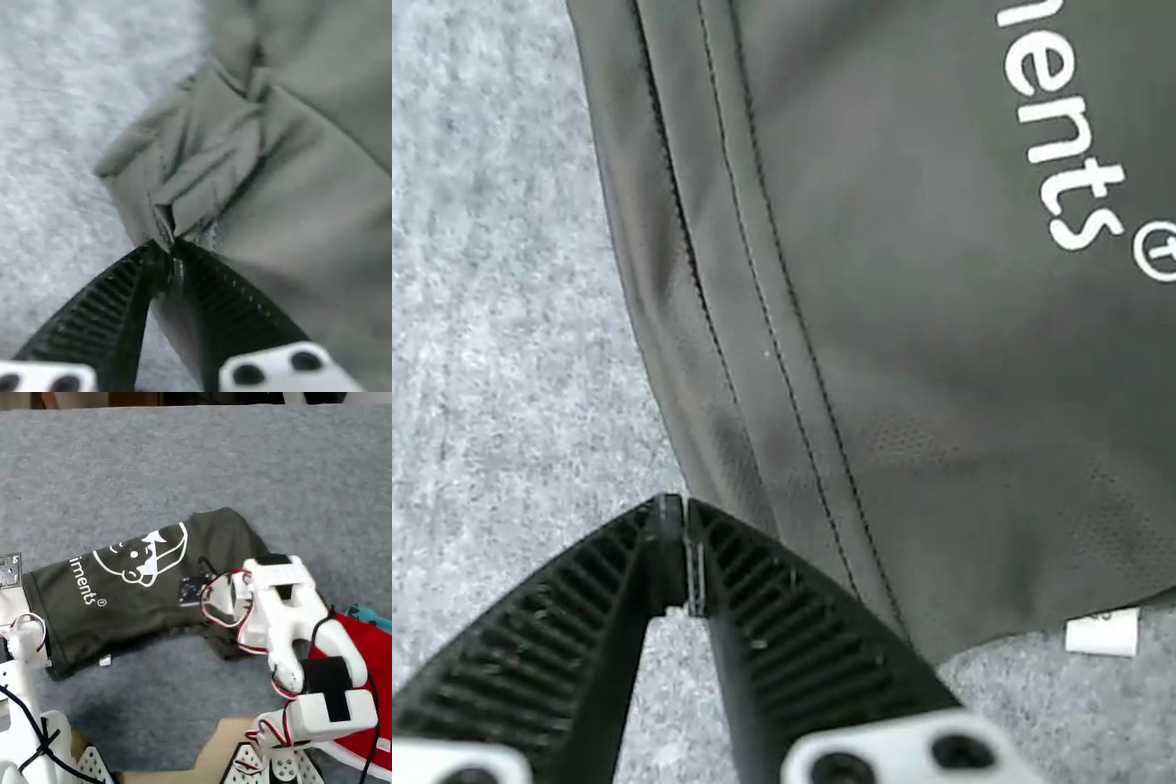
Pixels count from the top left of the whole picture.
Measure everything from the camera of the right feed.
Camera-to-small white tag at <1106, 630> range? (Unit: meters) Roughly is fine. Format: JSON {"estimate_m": 0.15}
